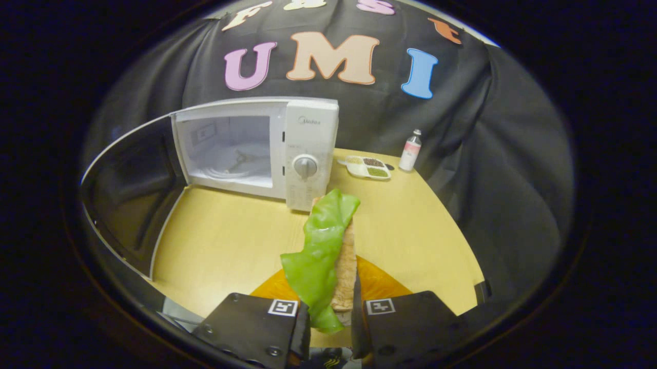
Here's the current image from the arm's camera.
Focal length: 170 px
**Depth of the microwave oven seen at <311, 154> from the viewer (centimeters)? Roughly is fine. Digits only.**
30

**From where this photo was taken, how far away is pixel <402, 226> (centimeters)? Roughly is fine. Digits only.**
40

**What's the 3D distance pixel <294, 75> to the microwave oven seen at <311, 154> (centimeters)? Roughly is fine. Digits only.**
58

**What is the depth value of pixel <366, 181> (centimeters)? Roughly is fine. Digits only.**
56

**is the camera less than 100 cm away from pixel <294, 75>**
yes

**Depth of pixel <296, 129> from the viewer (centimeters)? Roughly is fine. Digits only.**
27

